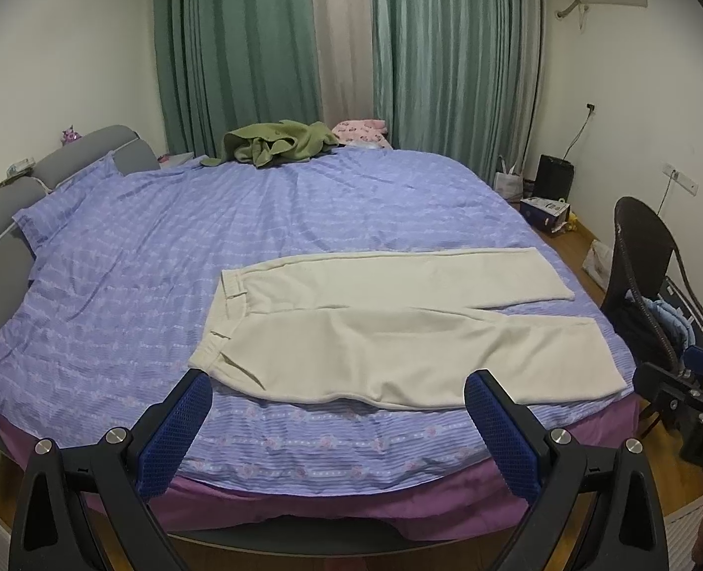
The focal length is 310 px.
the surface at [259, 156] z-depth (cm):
142.7
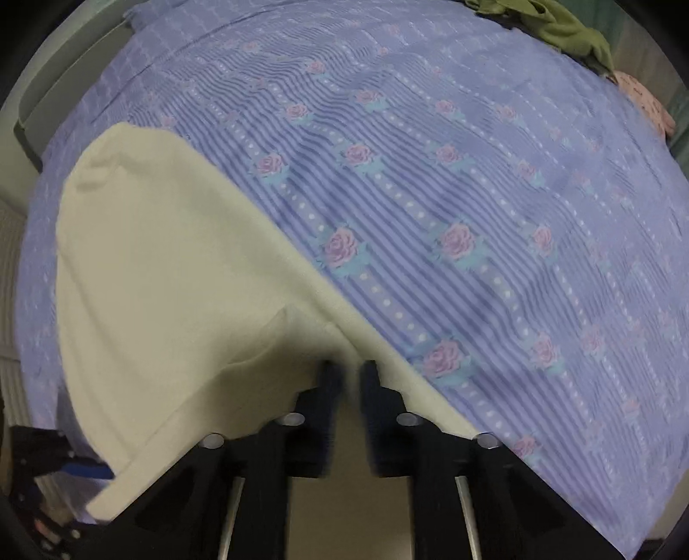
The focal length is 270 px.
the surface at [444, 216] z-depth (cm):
14.4
